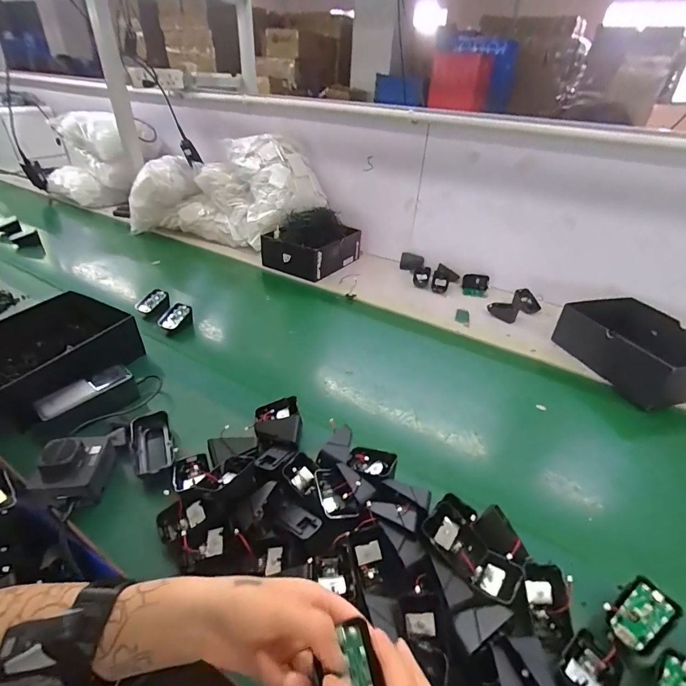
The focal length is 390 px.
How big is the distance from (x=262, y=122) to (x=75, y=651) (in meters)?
1.42

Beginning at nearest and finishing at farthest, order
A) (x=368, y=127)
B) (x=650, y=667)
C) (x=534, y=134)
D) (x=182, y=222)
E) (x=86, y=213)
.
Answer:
(x=650, y=667) → (x=534, y=134) → (x=368, y=127) → (x=182, y=222) → (x=86, y=213)

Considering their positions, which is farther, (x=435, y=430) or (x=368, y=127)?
(x=368, y=127)

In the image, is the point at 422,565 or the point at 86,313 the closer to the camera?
the point at 422,565

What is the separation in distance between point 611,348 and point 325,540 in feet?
2.11

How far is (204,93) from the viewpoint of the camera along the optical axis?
1.39 m

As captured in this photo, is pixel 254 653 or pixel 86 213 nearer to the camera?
pixel 254 653

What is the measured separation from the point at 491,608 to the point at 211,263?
3.708ft

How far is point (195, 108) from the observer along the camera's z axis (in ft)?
4.74

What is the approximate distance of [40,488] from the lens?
47.6 centimetres

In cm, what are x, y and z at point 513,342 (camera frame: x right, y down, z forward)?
(37.5, -0.1, 86.7)

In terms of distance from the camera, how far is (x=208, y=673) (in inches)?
22.50

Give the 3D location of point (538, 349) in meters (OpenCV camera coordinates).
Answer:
(0.423, 0.014, 0.848)

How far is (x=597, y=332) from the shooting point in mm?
771

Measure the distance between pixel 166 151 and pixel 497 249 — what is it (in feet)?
4.13

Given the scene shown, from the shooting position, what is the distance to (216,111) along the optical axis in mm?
1350

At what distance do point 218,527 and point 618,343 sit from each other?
0.74 m

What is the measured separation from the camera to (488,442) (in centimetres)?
94.0

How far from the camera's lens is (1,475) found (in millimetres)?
553

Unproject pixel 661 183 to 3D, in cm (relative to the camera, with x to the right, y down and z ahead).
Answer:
(69.2, -34.7, 85.4)

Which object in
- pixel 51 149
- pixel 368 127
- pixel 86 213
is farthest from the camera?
pixel 51 149

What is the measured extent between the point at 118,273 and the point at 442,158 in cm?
102.2

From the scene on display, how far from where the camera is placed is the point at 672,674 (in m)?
0.35
